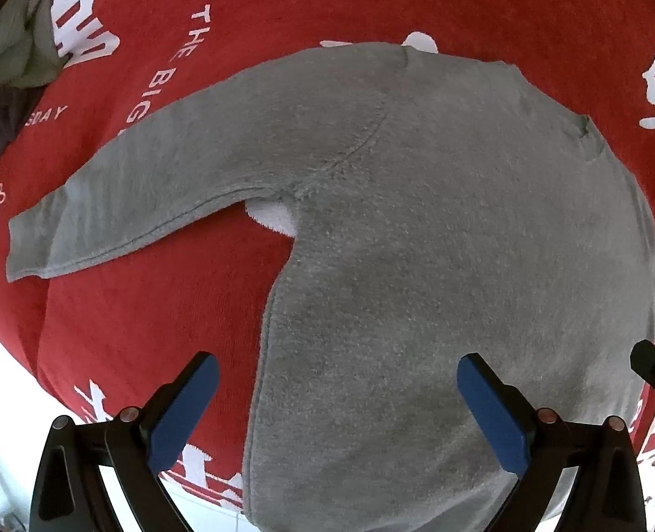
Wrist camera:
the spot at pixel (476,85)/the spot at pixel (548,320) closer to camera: The spot at pixel (548,320).
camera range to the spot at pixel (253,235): 173 millimeters.
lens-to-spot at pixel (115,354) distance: 171 millimeters.
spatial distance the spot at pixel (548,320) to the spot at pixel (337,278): 149 millimeters.
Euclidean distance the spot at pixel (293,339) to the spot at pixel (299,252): 48 millimeters.
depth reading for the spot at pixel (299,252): 159 millimeters.
